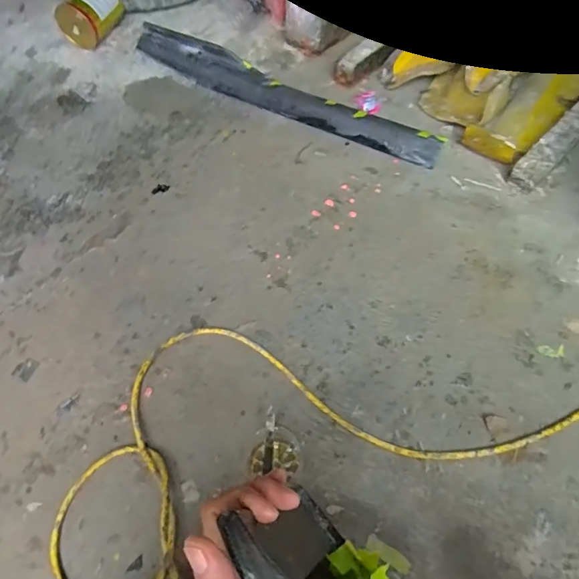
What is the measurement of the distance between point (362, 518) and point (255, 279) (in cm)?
41.0

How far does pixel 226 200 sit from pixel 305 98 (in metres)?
0.320

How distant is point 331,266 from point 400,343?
184mm

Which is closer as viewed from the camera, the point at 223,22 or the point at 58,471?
the point at 58,471

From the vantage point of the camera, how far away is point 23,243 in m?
0.858

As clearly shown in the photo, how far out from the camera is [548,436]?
623 millimetres

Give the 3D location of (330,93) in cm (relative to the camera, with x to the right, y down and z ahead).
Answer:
(9.4, -44.8, 100.4)

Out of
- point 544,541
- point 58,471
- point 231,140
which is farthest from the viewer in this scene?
point 231,140

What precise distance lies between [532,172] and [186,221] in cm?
65.4

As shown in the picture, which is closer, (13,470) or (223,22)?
(13,470)

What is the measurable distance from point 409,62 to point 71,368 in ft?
3.114

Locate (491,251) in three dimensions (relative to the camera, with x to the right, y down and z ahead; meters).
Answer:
(0.363, -0.068, 0.792)

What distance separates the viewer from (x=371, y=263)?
787 millimetres

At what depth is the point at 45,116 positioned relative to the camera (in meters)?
1.034

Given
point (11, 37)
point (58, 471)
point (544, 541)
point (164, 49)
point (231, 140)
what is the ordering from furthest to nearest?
point (11, 37), point (164, 49), point (231, 140), point (58, 471), point (544, 541)

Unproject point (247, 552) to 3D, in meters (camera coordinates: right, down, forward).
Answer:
(-0.021, 0.133, 0.222)

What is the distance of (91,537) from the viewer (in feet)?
1.987

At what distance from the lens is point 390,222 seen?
82.9 centimetres

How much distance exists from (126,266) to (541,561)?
2.556 ft

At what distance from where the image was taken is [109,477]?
2.099 ft

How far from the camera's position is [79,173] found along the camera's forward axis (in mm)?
945

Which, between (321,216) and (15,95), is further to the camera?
(15,95)

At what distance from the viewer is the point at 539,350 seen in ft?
2.291
